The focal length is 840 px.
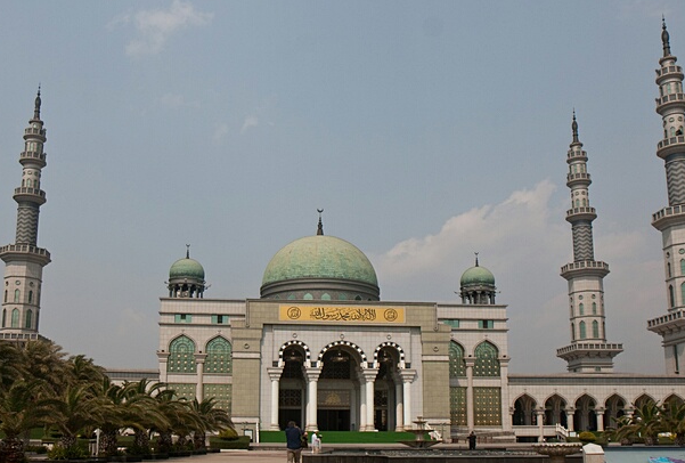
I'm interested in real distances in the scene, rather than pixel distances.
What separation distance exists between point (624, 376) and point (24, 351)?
3871 centimetres

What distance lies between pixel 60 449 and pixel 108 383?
20.3ft

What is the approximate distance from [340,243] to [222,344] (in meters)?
11.1

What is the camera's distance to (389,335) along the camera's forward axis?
173 ft

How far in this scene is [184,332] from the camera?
55200mm

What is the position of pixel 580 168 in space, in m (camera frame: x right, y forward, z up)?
(17.92, 63.35, 4.77)

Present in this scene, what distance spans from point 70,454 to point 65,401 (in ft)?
4.76

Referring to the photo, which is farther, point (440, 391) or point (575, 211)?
point (575, 211)

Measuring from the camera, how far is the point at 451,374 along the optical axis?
2212 inches

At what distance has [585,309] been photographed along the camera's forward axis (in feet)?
199

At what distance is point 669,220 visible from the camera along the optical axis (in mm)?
53532

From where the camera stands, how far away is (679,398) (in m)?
52.0

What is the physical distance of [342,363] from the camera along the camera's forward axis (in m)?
56.6

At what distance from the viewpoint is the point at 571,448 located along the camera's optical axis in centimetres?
1641

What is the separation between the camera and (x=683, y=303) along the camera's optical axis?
52.9 m

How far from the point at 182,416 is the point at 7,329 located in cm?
2879

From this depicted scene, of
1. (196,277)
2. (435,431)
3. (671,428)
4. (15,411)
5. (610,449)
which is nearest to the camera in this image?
(610,449)

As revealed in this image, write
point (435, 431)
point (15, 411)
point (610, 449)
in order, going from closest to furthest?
point (610, 449) < point (15, 411) < point (435, 431)

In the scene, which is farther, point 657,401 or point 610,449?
point 657,401

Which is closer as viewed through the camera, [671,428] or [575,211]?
[671,428]

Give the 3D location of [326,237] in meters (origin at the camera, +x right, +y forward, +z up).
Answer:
(-1.15, 60.10, -0.45)

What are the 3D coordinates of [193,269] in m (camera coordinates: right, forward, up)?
(-10.78, 60.29, -2.76)

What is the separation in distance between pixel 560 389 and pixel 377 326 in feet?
45.9
